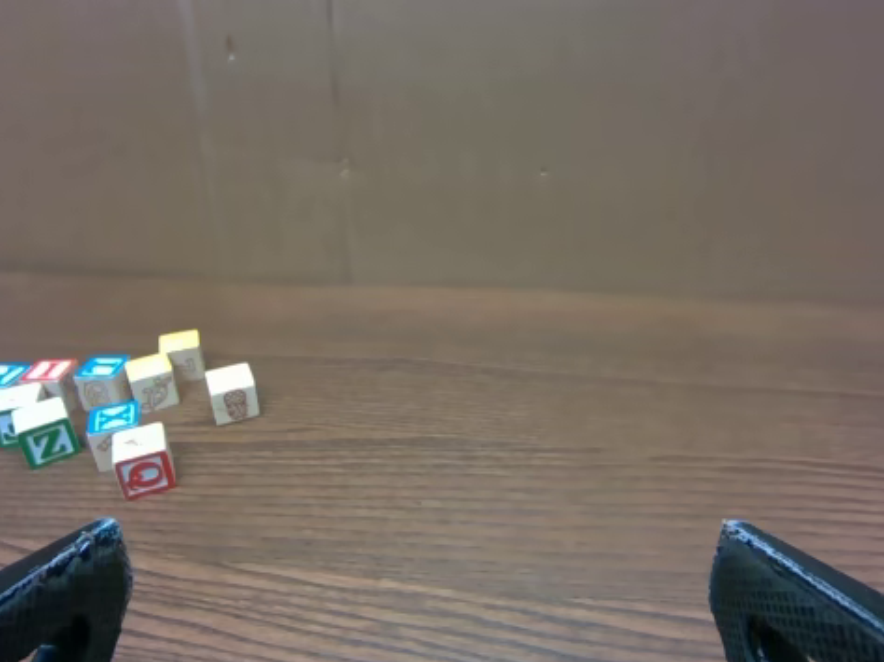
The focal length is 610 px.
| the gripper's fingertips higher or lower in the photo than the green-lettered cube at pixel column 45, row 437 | lower |
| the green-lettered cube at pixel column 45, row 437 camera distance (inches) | 15.2 |
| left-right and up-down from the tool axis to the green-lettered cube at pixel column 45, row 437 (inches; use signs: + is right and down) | -9.5, 5.9 |
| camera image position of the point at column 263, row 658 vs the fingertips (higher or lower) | lower |
